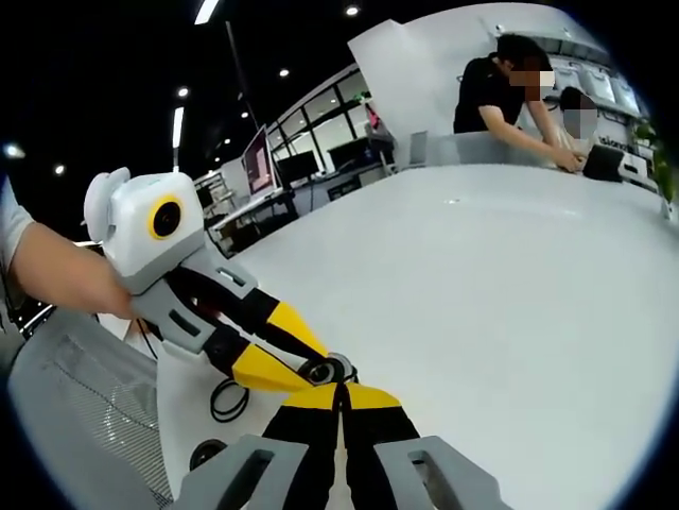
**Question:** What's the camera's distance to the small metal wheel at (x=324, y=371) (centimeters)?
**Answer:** 13.1cm

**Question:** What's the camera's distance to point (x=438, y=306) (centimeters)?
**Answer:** 17.1cm

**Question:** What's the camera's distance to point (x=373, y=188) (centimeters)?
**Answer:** 73.4cm

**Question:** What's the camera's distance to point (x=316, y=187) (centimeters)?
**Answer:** 196.4cm

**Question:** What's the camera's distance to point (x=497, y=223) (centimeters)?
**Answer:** 24.5cm

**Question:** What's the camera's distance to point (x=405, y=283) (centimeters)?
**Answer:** 21.3cm

